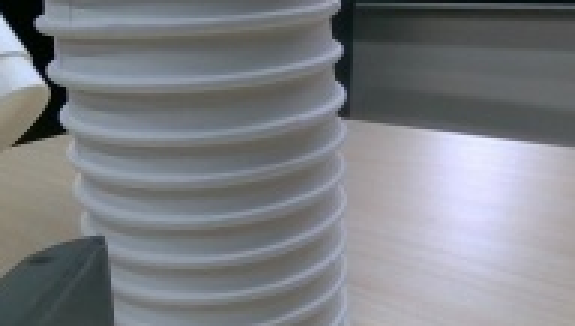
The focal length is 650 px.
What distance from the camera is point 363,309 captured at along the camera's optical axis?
0.27 metres

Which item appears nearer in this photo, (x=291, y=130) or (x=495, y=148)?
(x=291, y=130)

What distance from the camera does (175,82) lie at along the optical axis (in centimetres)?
16.2

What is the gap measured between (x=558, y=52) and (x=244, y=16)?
1.50m

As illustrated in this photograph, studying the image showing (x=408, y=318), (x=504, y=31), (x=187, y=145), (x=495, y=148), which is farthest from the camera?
(x=504, y=31)

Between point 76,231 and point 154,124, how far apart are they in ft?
0.75

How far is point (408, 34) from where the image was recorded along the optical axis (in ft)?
5.70

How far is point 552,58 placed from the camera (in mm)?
1517

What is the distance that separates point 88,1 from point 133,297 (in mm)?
81

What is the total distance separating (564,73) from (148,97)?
1515mm

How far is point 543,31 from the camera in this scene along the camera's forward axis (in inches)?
59.63

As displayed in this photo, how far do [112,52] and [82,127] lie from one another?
26 mm

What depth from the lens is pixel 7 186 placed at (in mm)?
465

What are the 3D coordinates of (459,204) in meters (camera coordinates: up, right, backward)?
(-0.025, 0.102, -0.381)

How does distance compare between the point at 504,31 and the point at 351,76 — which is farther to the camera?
the point at 351,76

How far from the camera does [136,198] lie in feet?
0.58

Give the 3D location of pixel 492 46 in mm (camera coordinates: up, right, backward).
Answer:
(282, 500, -1600)

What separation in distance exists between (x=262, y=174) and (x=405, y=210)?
0.22m

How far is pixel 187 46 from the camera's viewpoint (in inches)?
6.41

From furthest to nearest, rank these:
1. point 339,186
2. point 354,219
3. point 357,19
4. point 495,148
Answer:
point 357,19
point 495,148
point 354,219
point 339,186

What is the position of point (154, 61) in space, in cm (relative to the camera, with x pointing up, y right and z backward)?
(2.4, -3.2, -16.3)

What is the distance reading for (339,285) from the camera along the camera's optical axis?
0.21m
